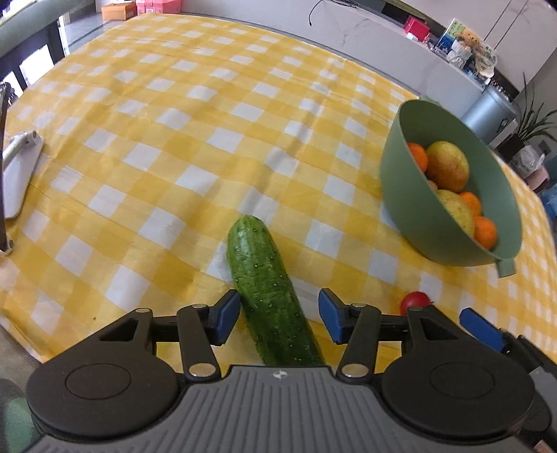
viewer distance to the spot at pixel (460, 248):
0.178 m
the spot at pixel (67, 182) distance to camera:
0.186 m
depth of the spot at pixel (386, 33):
1.086 m
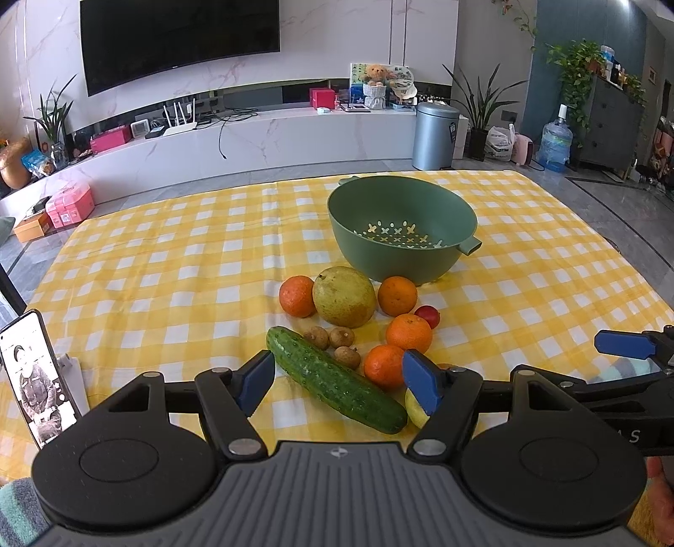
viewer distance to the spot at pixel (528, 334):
0.338 m
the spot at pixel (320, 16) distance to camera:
1.368 m
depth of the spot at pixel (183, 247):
0.465 m
